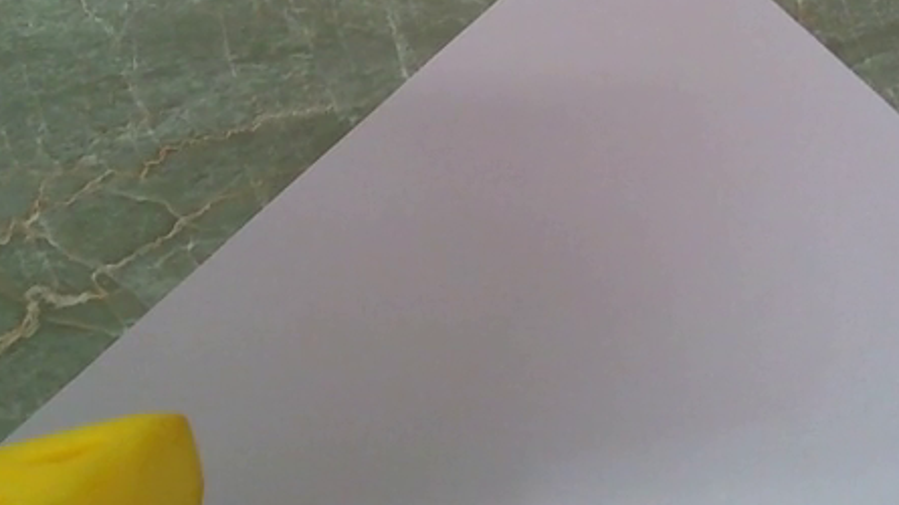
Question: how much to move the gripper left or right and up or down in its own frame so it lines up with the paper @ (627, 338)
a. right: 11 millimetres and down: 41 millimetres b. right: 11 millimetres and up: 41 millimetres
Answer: a.

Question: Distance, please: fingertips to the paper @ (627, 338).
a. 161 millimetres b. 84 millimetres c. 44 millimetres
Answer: b.

